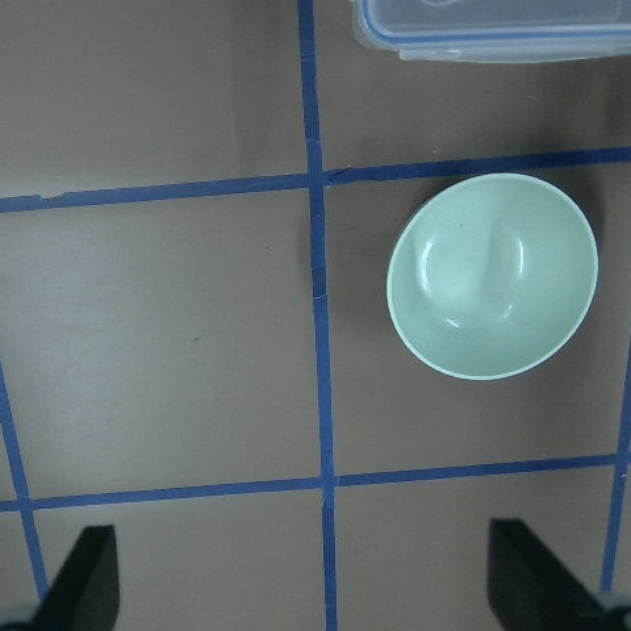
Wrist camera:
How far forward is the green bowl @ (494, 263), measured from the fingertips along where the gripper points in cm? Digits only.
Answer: 28.7
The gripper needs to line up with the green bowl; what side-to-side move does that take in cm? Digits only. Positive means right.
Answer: 16.0
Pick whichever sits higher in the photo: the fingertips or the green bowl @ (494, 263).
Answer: the green bowl @ (494, 263)
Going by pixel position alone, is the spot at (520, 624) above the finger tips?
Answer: no
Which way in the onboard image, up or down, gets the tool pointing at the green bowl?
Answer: up
